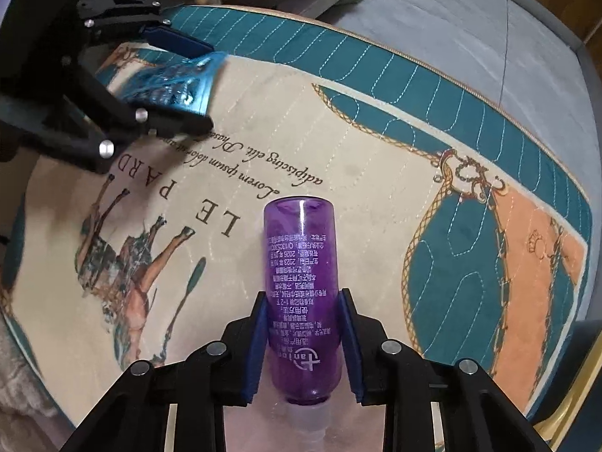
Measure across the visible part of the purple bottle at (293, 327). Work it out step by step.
Real size ≈ 2.7 cm
Endpoints: (269, 329), (337, 326)
Size in the image = √((337 - 269)² + (329 - 326)²) = 68 px
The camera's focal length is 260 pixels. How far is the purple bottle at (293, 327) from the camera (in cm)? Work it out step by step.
Distance from the camera = focal length × real size / size in the image = 260 × 2.7 / 68 = 10.3 cm
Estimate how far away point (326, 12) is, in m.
0.459
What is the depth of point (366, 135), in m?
0.141
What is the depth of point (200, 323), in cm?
12.8
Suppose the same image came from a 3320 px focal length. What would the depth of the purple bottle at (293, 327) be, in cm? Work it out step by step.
Distance from the camera = focal length × real size / size in the image = 3320 × 2.7 / 68 = 131.8 cm
